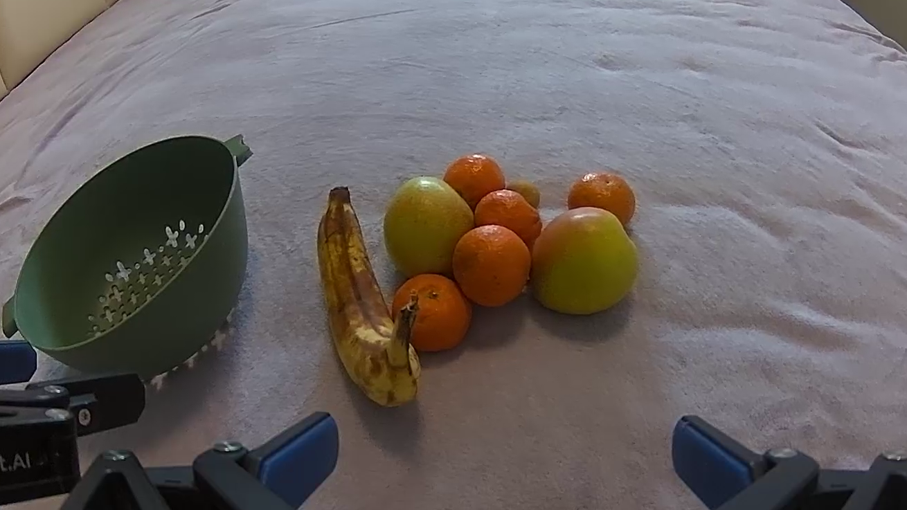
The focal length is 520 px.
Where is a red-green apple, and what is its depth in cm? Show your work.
Location: (584, 258)
Opposite edges: (584, 207), (584, 315)
Size in the image = 315 - 207 = 108 px
Physical size ~ 6.3 cm
Distance from the camera = focal length * physical size / size in the image = 520 * 6.3 / 108 = 30.3 cm
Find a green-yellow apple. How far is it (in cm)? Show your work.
Location: (427, 225)
Opposite edges: (401, 275), (445, 182)
Size in the image = sqrt((445 - 401)**2 + (275 - 182)**2) = 103 px
Physical size ~ 6.5 cm
Distance from the camera = focal length * physical size / size in the image = 520 * 6.5 / 103 = 32.8 cm
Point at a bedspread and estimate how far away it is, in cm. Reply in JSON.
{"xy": [584, 58], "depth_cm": 54.0}
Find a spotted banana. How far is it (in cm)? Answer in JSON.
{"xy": [363, 294], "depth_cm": 29.7}
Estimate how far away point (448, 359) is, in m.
0.301
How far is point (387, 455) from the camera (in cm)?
26.4
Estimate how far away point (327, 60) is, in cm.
56.5
